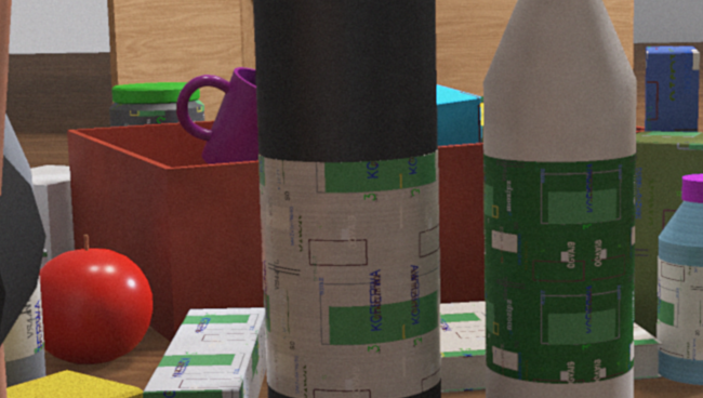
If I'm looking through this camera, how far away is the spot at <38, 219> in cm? 48.2
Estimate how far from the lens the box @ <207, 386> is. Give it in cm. 67.3
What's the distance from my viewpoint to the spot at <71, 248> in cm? 116.1
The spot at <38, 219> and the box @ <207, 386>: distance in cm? 21.4
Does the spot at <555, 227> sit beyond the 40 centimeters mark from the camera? Yes.
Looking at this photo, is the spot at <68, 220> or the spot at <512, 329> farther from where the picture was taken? spot at <68, 220>
